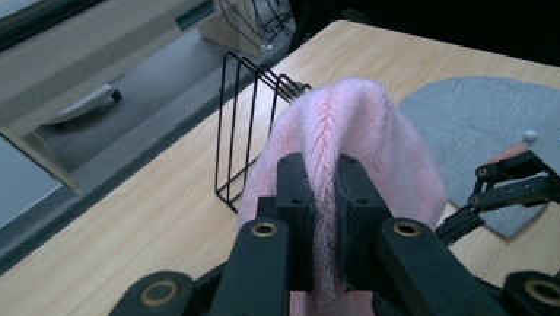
Prompt: I'd like the distance from the camera to pixel (150, 73).
A) 1941 mm
B) 1010 mm
Response: A

Prompt: Depth reading at pixel (85, 77)?
A) 5497 mm
B) 1257 mm
C) 2629 mm
D) 601 mm
Response: B

Prompt: Need depth of pixel (16, 197) from the camera.
A) 2205 mm
B) 1234 mm
C) 691 mm
Response: B

